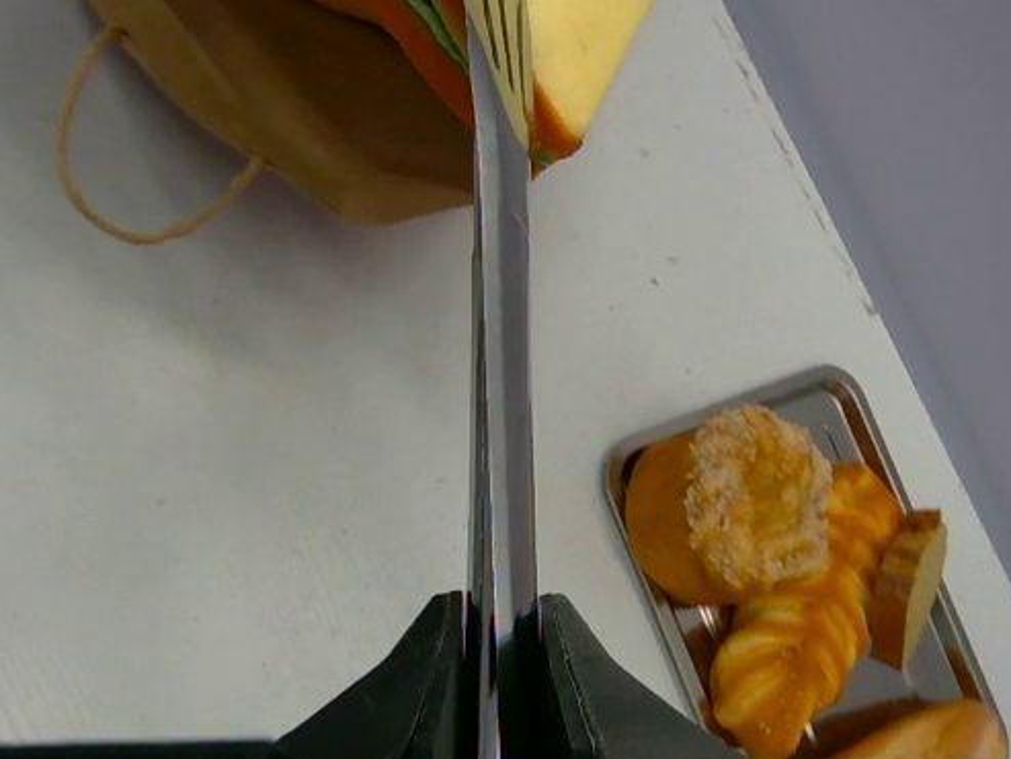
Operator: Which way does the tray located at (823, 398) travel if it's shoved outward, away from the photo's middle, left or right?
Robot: Right.
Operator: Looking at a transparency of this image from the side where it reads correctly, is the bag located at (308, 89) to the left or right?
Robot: Left.
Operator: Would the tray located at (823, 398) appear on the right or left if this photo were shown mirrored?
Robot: Left.
